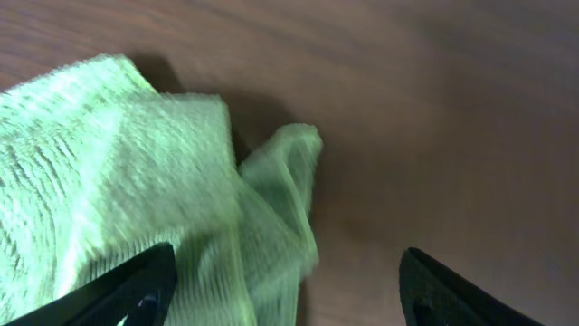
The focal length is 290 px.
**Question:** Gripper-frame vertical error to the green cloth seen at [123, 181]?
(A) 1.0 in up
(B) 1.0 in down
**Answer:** A

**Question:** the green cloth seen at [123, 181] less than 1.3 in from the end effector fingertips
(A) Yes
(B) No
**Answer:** B

